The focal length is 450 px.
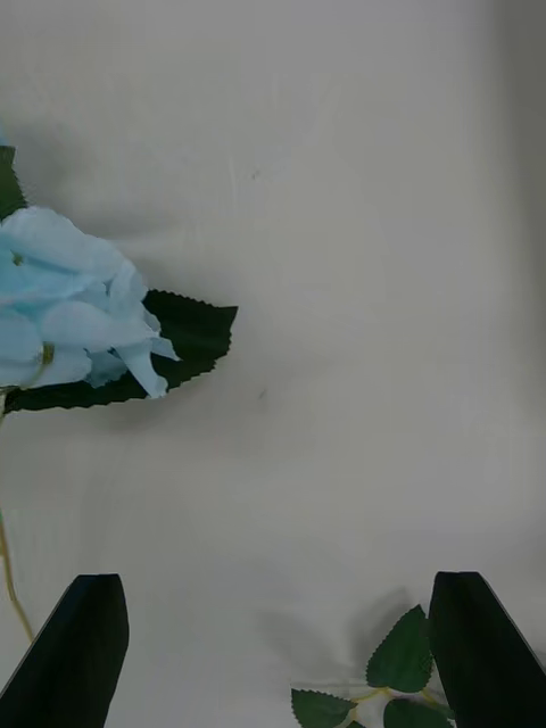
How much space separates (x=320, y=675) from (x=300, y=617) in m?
0.04

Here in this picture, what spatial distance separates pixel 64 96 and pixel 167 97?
5.5 cm

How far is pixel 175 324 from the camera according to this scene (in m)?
0.23

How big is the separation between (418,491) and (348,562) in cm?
5.6

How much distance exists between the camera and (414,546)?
0.761 feet

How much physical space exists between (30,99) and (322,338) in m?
0.19

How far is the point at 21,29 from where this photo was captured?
0.22 metres

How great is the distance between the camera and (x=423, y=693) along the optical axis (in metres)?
0.24

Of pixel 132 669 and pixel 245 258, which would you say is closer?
pixel 245 258

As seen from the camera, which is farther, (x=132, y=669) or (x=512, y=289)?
(x=132, y=669)

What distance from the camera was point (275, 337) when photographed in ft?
0.73

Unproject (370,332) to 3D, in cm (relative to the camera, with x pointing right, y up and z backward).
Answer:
(4.9, 1.6, -21.4)

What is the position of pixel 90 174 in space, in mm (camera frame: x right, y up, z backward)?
(-90, 97, -226)

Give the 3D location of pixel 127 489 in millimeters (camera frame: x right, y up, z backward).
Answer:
(-81, -72, -259)

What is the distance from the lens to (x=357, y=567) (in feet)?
0.79

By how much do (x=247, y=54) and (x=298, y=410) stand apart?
168mm

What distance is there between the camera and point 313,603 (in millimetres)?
251

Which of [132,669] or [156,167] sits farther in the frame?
[132,669]

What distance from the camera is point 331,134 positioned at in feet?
0.66

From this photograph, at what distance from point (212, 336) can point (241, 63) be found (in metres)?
0.13

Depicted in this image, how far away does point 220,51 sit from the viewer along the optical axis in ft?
0.66
